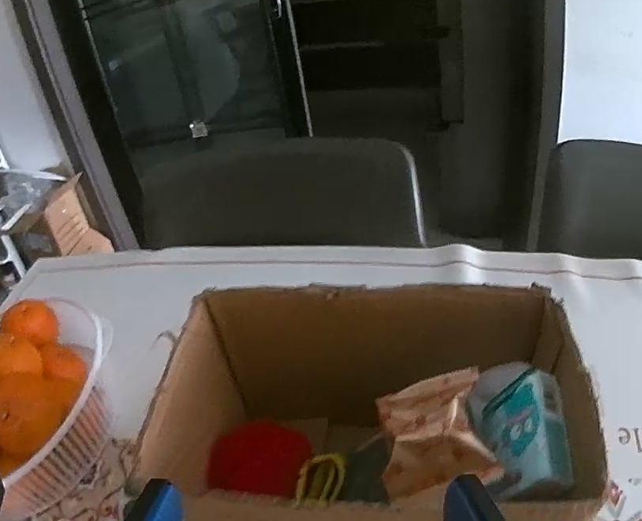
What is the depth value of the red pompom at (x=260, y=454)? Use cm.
31.0 cm.
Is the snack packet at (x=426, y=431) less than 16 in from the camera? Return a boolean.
True
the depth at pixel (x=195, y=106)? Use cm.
152.5 cm.
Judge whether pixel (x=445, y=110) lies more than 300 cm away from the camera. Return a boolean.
False
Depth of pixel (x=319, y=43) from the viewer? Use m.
3.018 m.
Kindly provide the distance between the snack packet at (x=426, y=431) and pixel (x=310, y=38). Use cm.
317.7 cm.
